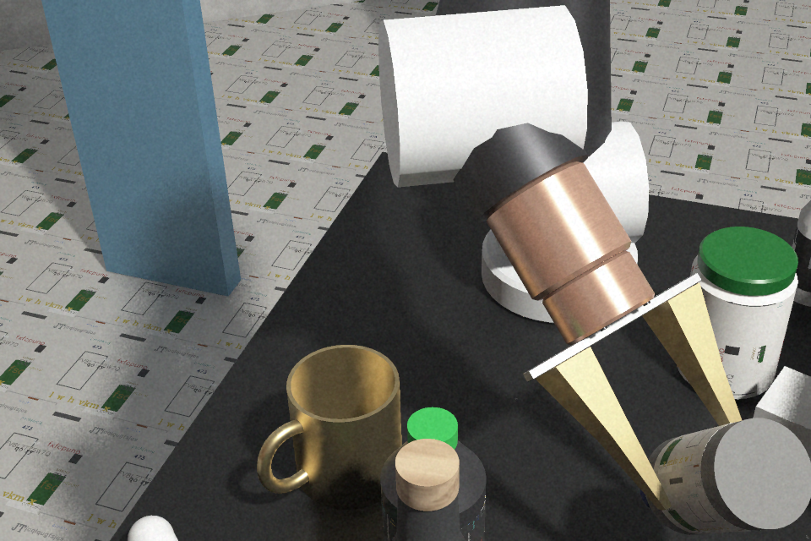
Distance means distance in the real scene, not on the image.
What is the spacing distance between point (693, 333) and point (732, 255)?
0.166 metres

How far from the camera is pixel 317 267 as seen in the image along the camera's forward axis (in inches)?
39.93

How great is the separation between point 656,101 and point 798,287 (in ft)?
6.746

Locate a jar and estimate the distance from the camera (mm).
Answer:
[747, 302], 796 mm

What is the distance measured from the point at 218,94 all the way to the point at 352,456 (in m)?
2.403

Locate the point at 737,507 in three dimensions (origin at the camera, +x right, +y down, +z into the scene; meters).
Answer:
(0.182, 0.130, 0.591)

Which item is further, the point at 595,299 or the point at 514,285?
the point at 514,285

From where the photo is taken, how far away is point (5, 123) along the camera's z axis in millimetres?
2912

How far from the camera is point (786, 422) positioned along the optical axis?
76.9cm

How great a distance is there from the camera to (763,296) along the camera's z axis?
2.612 feet

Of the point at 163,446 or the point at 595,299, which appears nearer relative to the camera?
the point at 595,299

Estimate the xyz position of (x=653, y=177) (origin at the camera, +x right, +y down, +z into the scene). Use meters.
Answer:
(0.602, -0.224, 2.617)

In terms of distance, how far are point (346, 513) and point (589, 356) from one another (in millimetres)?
237

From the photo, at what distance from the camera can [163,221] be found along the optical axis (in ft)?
7.271

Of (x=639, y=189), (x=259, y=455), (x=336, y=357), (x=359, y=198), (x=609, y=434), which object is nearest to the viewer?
(x=609, y=434)

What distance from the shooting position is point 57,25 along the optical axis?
200.9 cm

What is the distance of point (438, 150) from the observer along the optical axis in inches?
25.68

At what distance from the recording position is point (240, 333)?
218.9 cm
